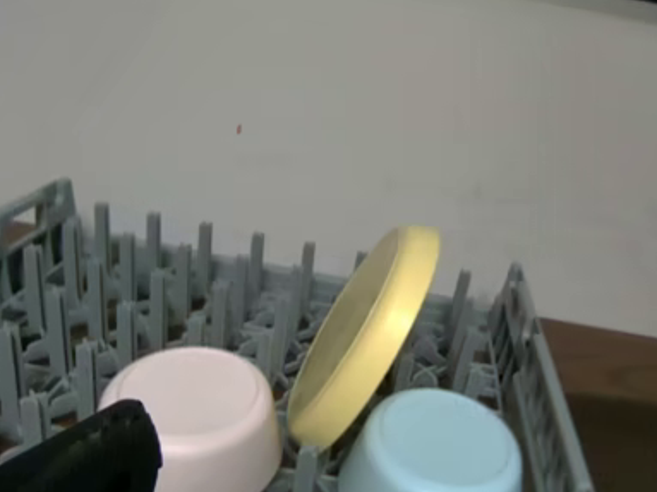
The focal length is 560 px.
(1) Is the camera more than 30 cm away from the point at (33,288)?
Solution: yes
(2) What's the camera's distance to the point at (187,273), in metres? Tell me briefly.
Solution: Relative to the camera, the point at (187,273) sits at a depth of 0.548 m.
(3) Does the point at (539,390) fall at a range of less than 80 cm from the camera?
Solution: yes
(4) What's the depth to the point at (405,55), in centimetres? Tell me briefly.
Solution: The distance from the camera to the point at (405,55) is 58.4 cm.
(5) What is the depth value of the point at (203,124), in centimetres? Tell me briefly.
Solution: From the lens, the point at (203,124) is about 65.3 cm away.
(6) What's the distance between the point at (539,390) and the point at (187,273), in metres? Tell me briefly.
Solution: The real-world distance between the point at (539,390) and the point at (187,273) is approximately 0.333 m.
